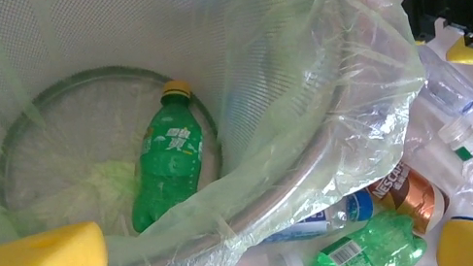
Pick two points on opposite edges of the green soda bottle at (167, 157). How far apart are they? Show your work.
True span ≈ 5.9 cm
Edge pixels: (141, 154), (200, 161)
Apparent span = √((200 - 141)² + (161 - 154)²) = 59 px
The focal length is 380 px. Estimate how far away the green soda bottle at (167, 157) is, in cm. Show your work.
Depth = focal length · true span / apparent span = 380 · 5.9 / 59 = 38.0 cm
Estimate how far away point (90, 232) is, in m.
0.087
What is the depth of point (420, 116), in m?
0.540
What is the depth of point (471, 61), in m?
0.489
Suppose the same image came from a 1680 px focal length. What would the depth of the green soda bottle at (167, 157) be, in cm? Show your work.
Depth = focal length · true span / apparent span = 1680 · 5.9 / 59 = 168.0 cm
